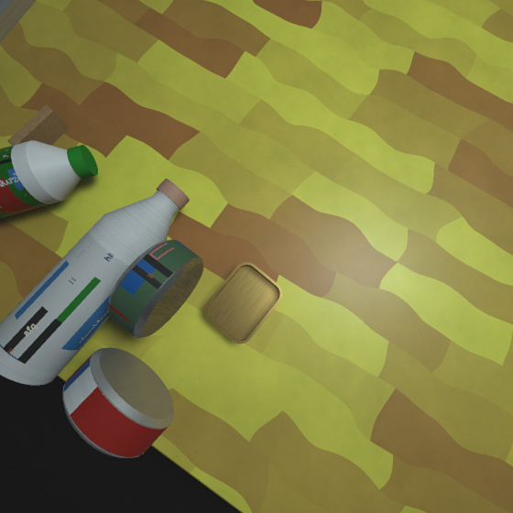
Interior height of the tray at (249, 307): 0.008 m
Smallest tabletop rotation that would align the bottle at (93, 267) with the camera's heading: 36°
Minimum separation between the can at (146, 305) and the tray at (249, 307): 0.019 m
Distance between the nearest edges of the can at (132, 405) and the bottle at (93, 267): 0.017 m
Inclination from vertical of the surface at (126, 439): 52°
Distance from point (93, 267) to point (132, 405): 0.111 m
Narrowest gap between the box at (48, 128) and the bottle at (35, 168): 0.007 m
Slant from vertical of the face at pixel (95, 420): 87°
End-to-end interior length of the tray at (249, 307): 0.065 m
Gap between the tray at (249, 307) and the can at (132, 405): 0.070 m
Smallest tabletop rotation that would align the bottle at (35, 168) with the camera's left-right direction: 17°
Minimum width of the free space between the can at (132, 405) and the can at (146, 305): 0.022 m
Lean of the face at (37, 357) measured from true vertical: 50°
